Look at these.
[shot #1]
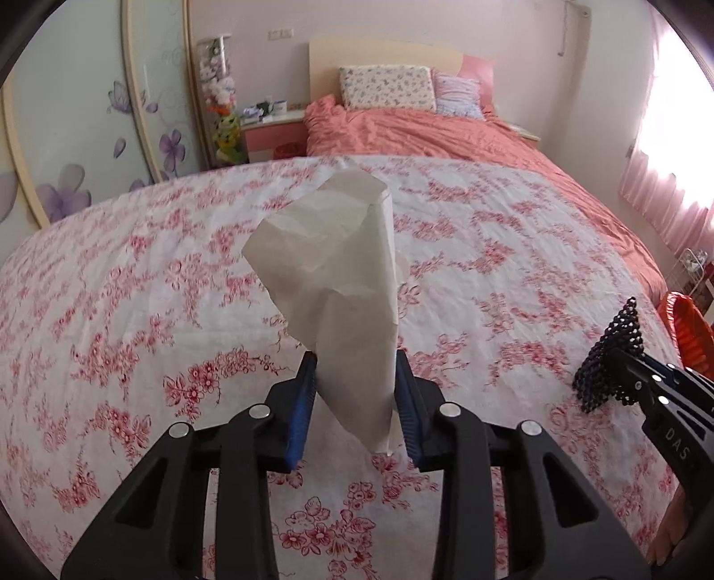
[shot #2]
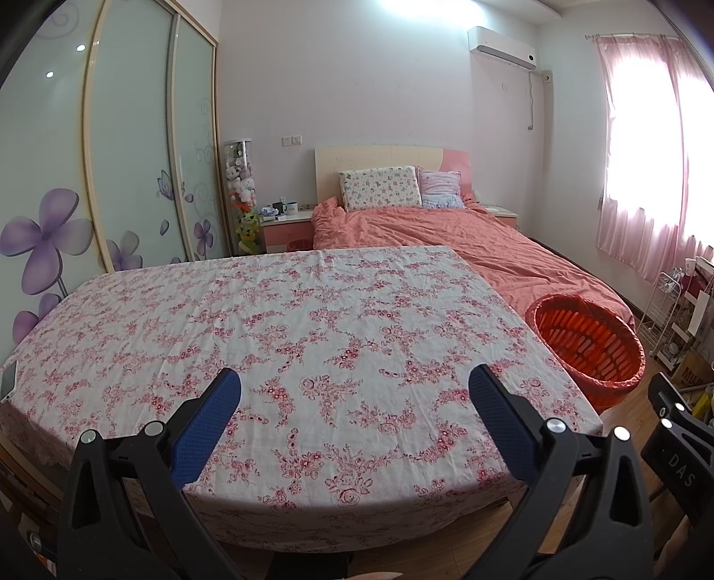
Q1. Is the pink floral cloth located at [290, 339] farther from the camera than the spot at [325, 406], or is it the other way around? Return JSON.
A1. {"value": "pink floral cloth located at [290, 339]"}

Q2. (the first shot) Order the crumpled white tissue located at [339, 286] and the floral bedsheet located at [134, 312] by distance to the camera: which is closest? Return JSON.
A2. {"value": "crumpled white tissue"}

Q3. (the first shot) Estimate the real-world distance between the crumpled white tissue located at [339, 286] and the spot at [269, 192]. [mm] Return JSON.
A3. {"value_mm": 190}

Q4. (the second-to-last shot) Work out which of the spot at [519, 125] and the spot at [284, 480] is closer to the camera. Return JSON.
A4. {"value": "spot at [284, 480]"}

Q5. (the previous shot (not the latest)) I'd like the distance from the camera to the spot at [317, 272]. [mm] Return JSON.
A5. {"value_mm": 94}

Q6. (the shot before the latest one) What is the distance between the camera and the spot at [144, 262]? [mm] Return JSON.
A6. {"value_mm": 176}

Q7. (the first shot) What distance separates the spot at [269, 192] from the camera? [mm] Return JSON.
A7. {"value_mm": 238}

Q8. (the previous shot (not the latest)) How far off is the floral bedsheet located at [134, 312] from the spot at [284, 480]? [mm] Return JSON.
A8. {"value_mm": 146}

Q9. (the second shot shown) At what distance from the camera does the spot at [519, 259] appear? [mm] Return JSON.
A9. {"value_mm": 1123}

